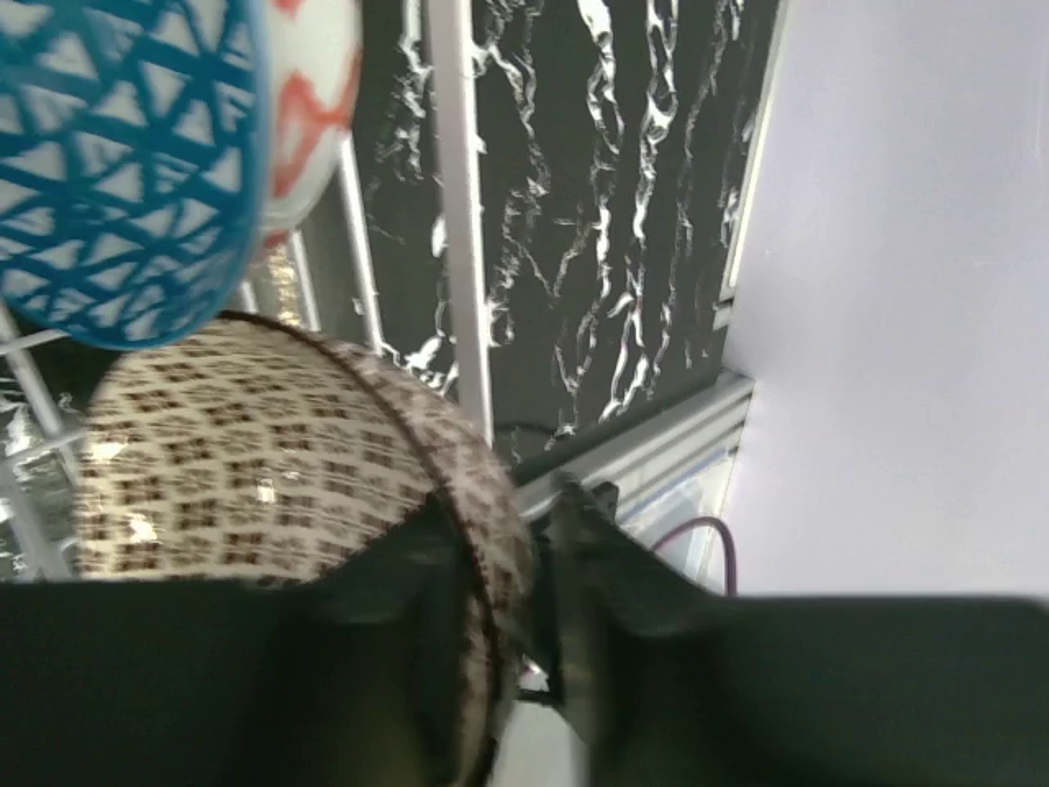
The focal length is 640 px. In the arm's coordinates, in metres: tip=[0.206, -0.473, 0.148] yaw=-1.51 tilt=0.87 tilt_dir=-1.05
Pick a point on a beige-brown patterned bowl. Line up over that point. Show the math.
Beige-brown patterned bowl: pixel (256, 450)
Where the gripper would land: (252, 322)
Error right in the image: about -0.032 m
Error up in the image: about -0.008 m
Image right, in the arm's axes = (cos(yaw), sin(yaw)) = (cos(-1.51), sin(-1.51)) = (0.061, -0.998)
Image up, in the arm's axes = (-sin(yaw), cos(yaw)) = (0.998, 0.061)
Move = error right * image right + error up * image up = -0.032 * (0.061, -0.998) + (-0.008) * (0.998, 0.061) = (-0.010, 0.031) m
Goal = tip + move = (0.206, -0.473) + (-0.010, 0.031) = (0.196, -0.442) m
Length of the move = sqrt((-0.010)^2 + 0.031^2) = 0.033 m
Lined up to begin with (within 0.02 m)? 0.033 >= 0.02, so no
